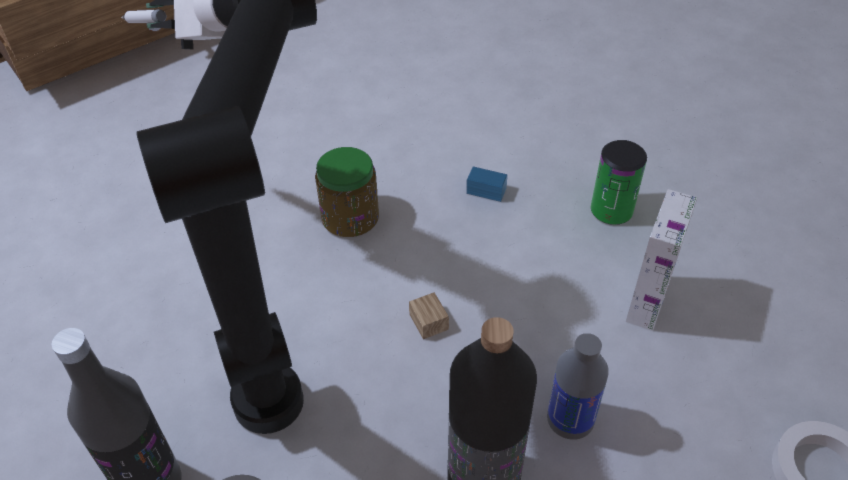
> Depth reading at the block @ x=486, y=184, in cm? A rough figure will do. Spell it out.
One hundred thirty-one centimetres.
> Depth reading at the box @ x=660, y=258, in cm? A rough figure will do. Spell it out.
One hundred five centimetres.
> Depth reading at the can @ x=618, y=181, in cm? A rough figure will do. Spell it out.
One hundred twenty-two centimetres.
